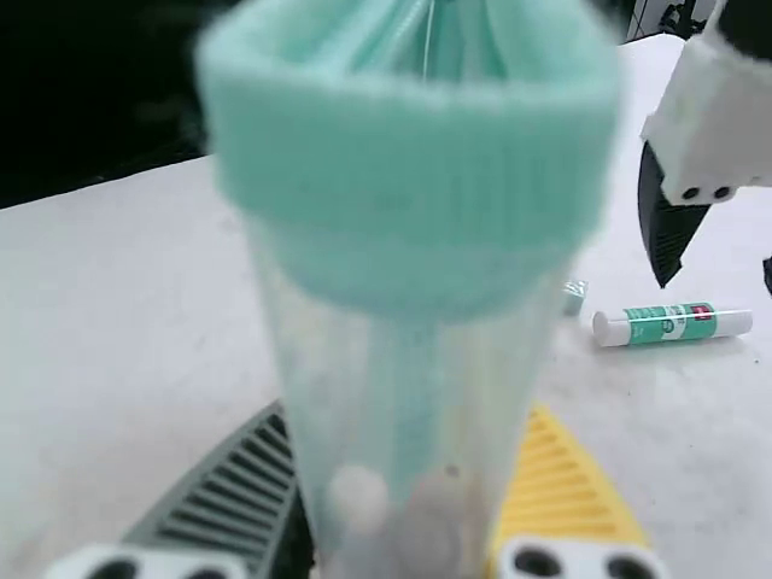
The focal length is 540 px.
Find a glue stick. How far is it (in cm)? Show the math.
Pixel: (670, 323)
Endpoints: (671, 305), (674, 340)
Size in pixels = sqrt((674 - 671)**2 + (340 - 305)**2) = 35 px
True size ~ 1.8 cm
Depth = focal length * true size / size in pixels = 540 * 1.8 / 35 = 27.8 cm
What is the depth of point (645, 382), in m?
0.271
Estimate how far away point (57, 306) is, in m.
0.356
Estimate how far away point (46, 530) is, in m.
0.240
